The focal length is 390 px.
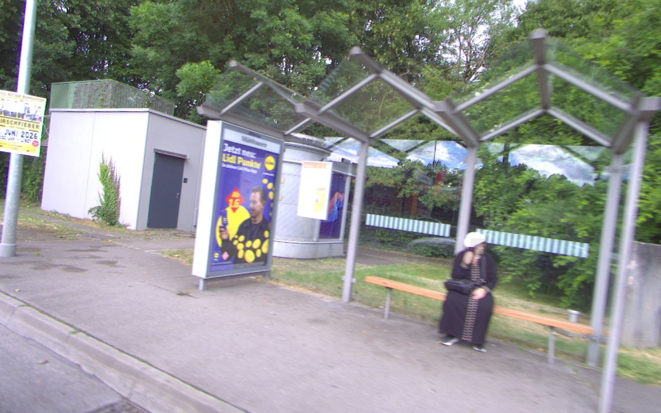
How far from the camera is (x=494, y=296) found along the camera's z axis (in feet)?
14.1

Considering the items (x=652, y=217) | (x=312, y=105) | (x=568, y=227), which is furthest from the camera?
(x=568, y=227)

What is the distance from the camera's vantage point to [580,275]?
711cm

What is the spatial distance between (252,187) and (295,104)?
1.95 metres

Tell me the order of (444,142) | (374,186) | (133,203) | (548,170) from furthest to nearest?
(374,186), (444,142), (133,203), (548,170)

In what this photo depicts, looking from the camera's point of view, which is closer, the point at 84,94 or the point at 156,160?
the point at 156,160

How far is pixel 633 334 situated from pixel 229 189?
590cm

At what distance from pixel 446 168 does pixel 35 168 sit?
15505 millimetres

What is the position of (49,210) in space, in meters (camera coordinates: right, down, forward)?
(-9.71, 0.12, 13.79)

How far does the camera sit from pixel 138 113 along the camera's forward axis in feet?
38.3

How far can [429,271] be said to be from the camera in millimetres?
10645

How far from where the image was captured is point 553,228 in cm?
709

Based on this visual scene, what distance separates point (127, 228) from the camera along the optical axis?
38.3 feet

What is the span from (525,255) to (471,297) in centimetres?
431

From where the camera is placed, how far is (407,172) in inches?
535

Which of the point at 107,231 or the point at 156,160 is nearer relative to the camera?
the point at 107,231

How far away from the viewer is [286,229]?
9369 mm

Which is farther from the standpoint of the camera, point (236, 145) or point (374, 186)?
point (374, 186)

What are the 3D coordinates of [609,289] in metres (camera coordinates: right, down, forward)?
(2.96, 0.85, 4.10)

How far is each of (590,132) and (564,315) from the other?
383 centimetres

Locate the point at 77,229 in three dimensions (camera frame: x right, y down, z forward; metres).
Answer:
(-6.73, 0.60, 10.61)

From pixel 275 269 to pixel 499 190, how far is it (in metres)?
5.86

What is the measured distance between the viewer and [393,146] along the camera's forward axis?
1391 centimetres
